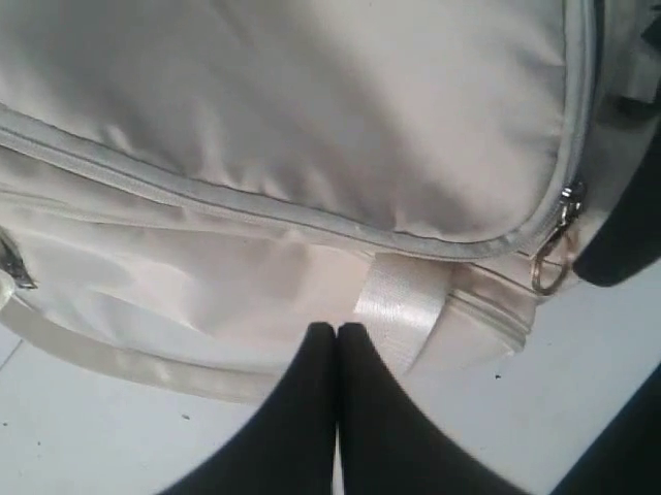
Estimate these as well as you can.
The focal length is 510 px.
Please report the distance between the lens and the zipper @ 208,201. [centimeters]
18.7 cm
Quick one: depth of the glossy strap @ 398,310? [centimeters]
24.3 cm
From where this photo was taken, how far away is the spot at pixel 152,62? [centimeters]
19.3 cm
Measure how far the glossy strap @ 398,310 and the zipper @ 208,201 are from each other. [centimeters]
10.8 cm
